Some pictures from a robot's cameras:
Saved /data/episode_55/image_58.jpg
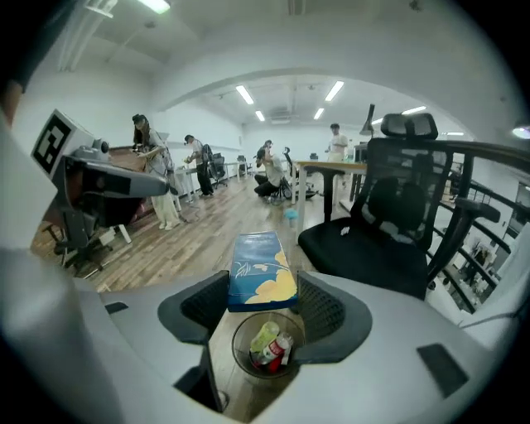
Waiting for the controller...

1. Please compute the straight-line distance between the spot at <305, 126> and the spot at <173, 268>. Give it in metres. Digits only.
6.80
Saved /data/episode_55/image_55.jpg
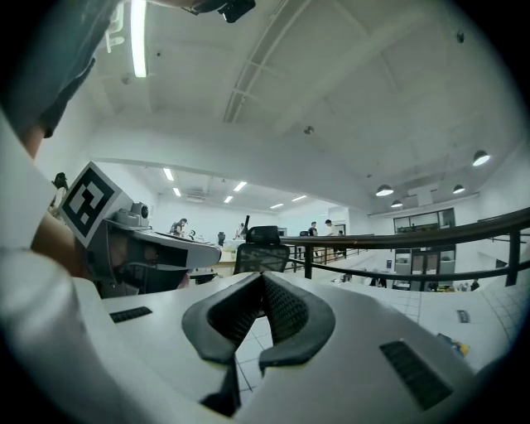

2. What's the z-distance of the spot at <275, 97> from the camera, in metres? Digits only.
1.93
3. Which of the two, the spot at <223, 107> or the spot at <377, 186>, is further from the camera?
spot at <377, 186>
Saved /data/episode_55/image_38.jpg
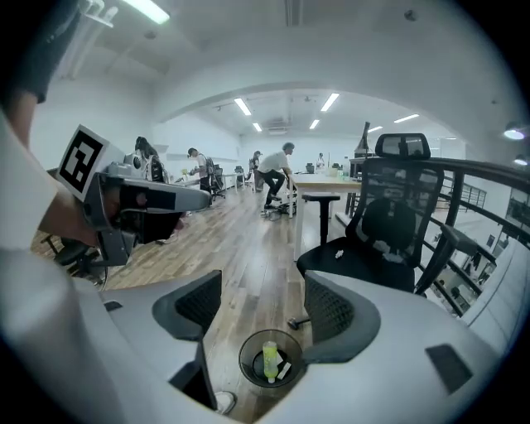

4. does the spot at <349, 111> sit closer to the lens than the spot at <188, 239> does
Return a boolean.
false
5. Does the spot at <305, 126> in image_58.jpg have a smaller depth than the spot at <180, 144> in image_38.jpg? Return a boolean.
false
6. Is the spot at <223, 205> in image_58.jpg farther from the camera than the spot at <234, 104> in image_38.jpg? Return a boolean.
false
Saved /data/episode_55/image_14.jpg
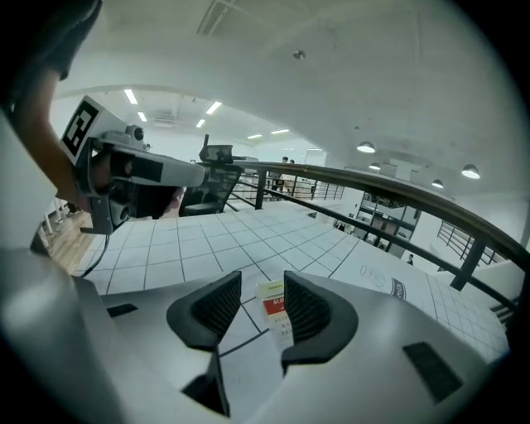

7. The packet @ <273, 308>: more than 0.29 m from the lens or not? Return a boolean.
false
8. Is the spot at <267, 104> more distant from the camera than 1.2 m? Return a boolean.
true
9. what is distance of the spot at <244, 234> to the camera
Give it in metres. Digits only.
0.35
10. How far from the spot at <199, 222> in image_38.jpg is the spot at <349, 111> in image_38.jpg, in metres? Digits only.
6.03
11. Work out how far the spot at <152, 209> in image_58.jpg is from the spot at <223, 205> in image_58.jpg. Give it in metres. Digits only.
1.64
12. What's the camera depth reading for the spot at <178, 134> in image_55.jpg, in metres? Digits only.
1.88
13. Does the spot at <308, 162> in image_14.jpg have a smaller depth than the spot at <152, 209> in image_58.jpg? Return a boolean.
false
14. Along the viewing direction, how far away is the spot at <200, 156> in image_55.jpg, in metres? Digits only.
2.07
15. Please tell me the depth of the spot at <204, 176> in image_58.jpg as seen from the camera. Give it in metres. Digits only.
2.88
